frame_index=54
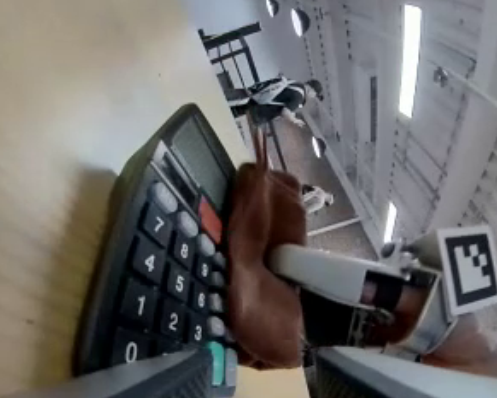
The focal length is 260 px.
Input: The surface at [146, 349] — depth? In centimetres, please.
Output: 9.7
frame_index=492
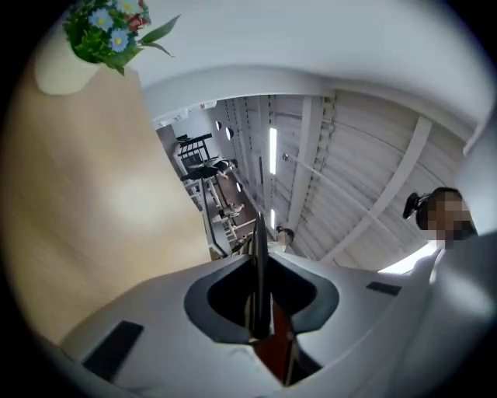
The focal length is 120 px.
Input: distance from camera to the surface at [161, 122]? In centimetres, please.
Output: 119.0
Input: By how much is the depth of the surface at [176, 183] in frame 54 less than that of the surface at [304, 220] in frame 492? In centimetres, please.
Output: 339.3
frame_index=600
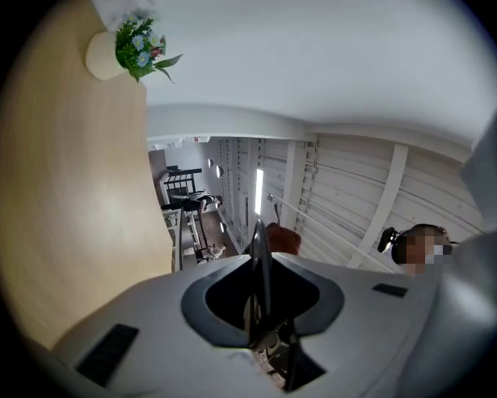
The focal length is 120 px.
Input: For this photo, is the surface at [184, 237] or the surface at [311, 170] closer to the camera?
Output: surface at [184, 237]
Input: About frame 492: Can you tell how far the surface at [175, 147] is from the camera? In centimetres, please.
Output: 317.6
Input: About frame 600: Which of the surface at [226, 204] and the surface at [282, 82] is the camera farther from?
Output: surface at [226, 204]
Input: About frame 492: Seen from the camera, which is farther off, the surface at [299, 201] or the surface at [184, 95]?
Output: surface at [299, 201]
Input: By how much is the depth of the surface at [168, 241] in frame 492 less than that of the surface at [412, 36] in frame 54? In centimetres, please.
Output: 159.1
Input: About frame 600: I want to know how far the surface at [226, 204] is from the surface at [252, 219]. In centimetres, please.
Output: 142.4
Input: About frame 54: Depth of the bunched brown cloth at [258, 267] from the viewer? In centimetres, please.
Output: 16.8
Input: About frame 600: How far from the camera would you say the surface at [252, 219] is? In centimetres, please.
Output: 437.8
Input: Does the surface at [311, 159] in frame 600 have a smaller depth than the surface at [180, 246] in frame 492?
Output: no
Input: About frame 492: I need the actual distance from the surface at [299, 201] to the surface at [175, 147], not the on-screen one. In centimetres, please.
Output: 420.4
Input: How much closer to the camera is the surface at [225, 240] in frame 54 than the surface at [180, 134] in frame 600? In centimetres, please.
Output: 82.9
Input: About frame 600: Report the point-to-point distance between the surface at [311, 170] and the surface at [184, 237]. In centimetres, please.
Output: 231.4
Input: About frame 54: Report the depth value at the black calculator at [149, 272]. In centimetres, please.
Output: 11.1
